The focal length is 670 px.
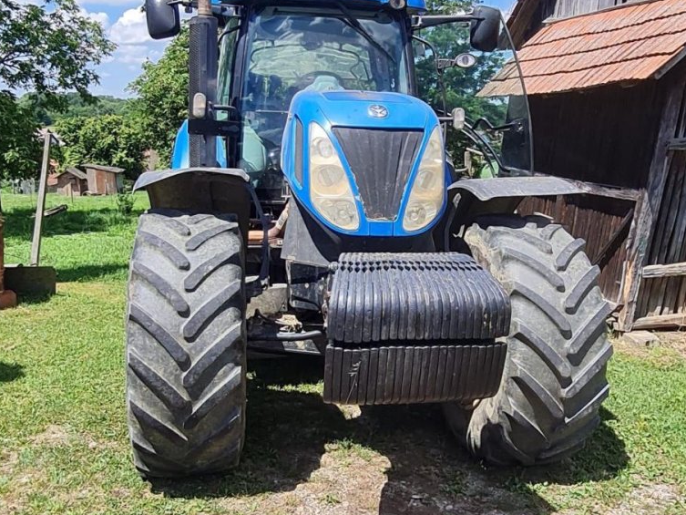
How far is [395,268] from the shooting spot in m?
2.63

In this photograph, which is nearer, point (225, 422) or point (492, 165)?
point (225, 422)

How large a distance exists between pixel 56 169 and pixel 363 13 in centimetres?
2593

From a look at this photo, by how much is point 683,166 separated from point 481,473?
396cm

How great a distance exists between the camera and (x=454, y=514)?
2957 millimetres

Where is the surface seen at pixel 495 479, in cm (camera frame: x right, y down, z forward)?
(74, 107, 322)

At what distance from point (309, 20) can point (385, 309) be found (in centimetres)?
212

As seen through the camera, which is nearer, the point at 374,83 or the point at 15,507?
the point at 15,507

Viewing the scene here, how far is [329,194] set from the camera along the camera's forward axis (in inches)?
116

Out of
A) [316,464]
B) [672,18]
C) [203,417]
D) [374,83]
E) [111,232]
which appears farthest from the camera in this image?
[111,232]

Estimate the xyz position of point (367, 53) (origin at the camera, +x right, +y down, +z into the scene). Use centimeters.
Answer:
(15, -121, 394)

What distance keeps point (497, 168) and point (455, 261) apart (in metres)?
1.61

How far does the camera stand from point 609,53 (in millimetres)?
6214

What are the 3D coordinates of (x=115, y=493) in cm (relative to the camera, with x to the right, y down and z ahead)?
(-104, 107, 302)

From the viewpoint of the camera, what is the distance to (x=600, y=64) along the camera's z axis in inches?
243

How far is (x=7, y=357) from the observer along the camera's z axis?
4.72m

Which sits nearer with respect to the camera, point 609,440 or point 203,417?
point 203,417

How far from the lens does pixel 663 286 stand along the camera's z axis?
6223 millimetres

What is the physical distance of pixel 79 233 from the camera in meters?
11.0

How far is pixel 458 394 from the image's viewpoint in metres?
2.61

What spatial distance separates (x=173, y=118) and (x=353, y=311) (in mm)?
15245

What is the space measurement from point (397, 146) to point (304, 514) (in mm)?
1673

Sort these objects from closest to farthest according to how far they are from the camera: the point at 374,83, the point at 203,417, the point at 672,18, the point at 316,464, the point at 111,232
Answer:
the point at 203,417 → the point at 316,464 → the point at 374,83 → the point at 672,18 → the point at 111,232
